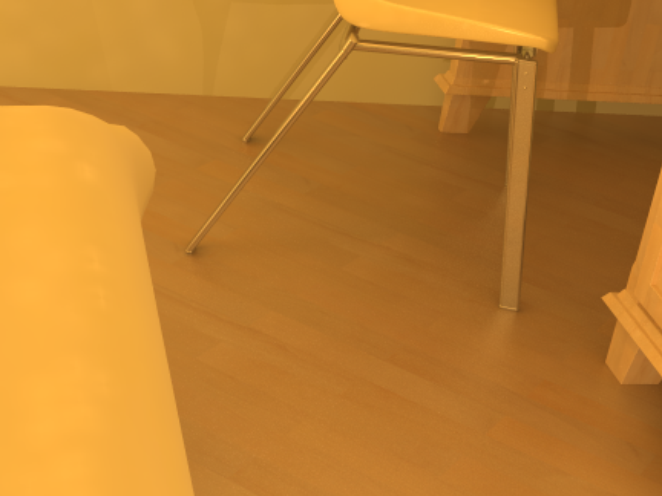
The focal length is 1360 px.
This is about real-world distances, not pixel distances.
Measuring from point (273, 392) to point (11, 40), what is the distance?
3.82ft

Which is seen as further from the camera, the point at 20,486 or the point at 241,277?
the point at 241,277

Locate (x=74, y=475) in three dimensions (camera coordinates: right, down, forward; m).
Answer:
(-0.18, 0.16, 0.97)

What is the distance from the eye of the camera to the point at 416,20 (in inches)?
79.8

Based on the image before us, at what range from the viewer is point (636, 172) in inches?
110

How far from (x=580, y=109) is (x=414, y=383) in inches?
50.5

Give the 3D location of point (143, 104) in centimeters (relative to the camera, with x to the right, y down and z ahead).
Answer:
(-38, -29, 275)

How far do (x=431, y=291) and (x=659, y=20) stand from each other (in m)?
0.94

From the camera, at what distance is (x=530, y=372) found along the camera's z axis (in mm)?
2021

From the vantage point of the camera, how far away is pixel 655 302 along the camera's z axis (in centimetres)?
192

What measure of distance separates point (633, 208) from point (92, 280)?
1.60 metres

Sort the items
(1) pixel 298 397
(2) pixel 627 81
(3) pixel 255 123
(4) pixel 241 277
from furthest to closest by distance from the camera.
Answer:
(2) pixel 627 81, (3) pixel 255 123, (4) pixel 241 277, (1) pixel 298 397

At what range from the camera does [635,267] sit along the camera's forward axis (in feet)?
6.54

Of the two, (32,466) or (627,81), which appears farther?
(627,81)

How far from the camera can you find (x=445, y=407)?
6.24 ft

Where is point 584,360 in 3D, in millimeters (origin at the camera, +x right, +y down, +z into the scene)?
(383, 171, 2075)

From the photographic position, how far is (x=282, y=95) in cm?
260

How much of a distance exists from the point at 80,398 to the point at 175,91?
1.83 meters

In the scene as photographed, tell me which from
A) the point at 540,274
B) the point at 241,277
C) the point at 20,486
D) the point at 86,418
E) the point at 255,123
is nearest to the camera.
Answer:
the point at 20,486

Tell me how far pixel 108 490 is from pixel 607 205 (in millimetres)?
1806

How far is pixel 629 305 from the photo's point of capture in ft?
6.55

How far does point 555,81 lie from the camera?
2812 millimetres

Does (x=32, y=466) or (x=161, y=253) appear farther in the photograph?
(x=161, y=253)
